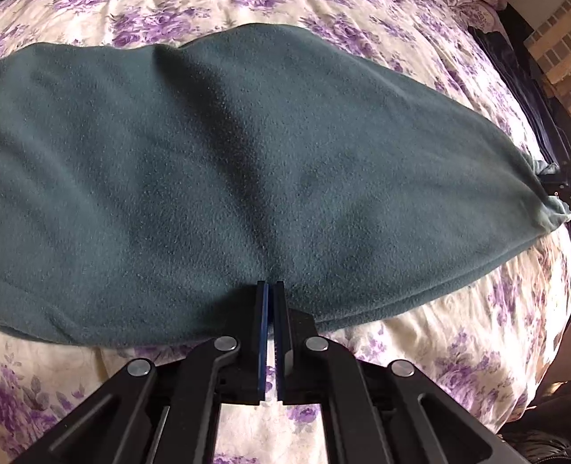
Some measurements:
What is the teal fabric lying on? The teal fabric is lying on a floral sheet.
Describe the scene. A dark teal piece of fabric is spread across a pale sheet with a purple floral print. A black two-fingered gripper reaches in from the bottom of the view. Some dark items are partly visible at the right edge.
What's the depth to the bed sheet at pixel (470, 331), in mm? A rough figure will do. Maybe 138 mm.
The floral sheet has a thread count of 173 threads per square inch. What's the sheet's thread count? The sheet's thread count is 173 threads per square inch.
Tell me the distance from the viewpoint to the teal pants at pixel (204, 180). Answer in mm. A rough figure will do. Looks like 114 mm.
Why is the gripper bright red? The gripper isn't red; it is black.
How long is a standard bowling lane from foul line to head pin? It is 60 feet, or about 18.3 metres, from the foul line to the head pin.
